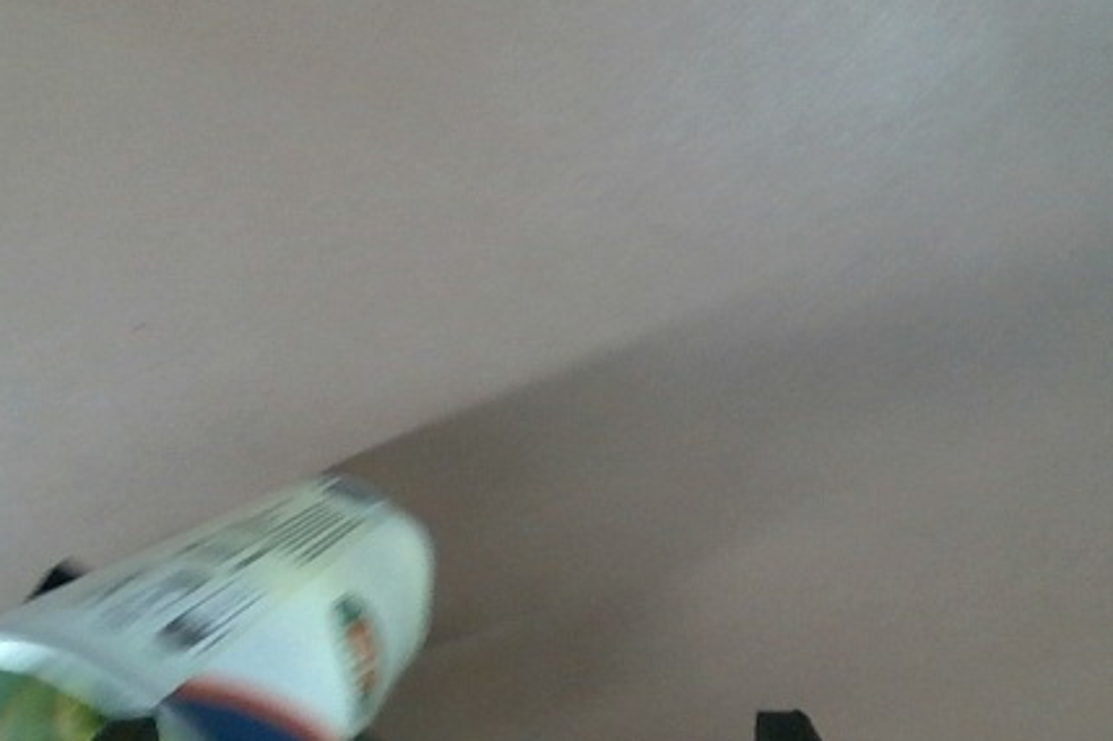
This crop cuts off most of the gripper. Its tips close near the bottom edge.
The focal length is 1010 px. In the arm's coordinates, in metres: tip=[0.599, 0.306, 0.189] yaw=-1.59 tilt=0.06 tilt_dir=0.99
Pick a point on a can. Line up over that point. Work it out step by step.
Can: at (263, 627)
Spot straight below the gripper: (519, 492)
Offset right in the image ≈ -0.043 m
Offset up in the image ≈ 0.004 m
Image right, in the arm's axes = (cos(yaw), sin(yaw)) = (cos(-1.59), sin(-1.59)) = (-0.019, -1.000)
Image up, in the arm's axes = (-sin(yaw), cos(yaw)) = (1.000, -0.019)
Move = offset right × image right + offset up × image up = -0.043 × (-0.019, -1.000) + 0.004 × (1.000, -0.019) = (0.005, 0.043) m
Target = tip + move = (0.599, 0.306) + (0.005, 0.043) = (0.604, 0.349) m
Distance to move = √(0.005² + 0.043²) = 0.043 m
Lined up before the move (within 0.02 m)? 0.043 ≥ 0.02, so no
